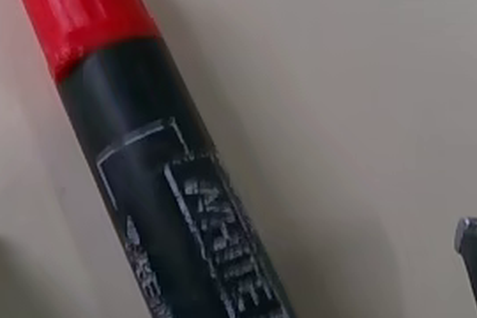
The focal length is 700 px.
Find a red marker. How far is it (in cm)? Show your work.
Location: (174, 294)
Edge pixels: (142, 291), (257, 237)
Apparent size = sqrt((257 - 142)**2 + (291 - 237)**2) = 127 px
Real size ~ 1.6 cm
Depth = focal length * real size / apparent size = 700 * 1.6 / 127 = 8.8 cm
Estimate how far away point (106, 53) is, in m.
0.10
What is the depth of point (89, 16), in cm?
9.9
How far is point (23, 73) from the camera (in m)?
0.11
